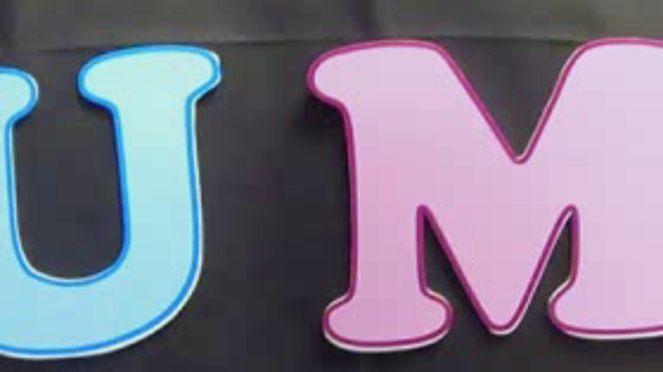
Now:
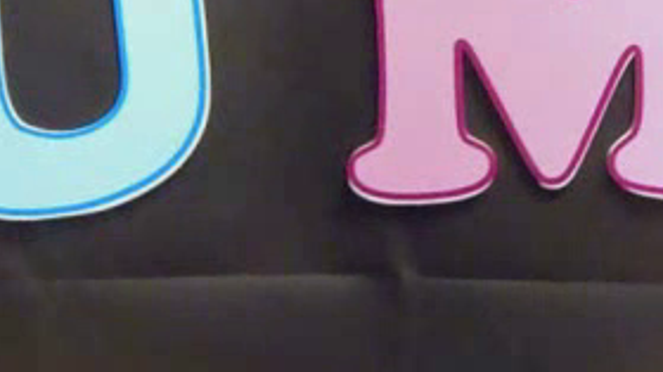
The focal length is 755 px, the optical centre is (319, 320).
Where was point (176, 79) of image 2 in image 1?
[173, 237]
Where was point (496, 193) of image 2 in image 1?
[451, 339]
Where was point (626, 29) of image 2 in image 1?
[564, 191]
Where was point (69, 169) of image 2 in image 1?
[75, 314]
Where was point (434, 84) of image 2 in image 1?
[399, 245]
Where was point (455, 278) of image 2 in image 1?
out of view
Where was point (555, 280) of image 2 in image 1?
out of view
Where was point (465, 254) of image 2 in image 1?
out of view
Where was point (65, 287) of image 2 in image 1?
out of view
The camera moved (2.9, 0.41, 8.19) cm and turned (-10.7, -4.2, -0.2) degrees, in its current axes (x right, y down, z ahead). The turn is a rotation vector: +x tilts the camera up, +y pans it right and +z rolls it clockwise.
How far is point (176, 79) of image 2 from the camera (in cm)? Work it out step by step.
Match in image 1: (173, 237)
Lens distortion: too large to triangulate
Depth by eye ≈ 53.6 cm
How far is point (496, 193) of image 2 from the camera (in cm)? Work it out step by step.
Match in image 1: (451, 339)
Lens distortion: too large to triangulate
Depth by eye ≈ 54.6 cm
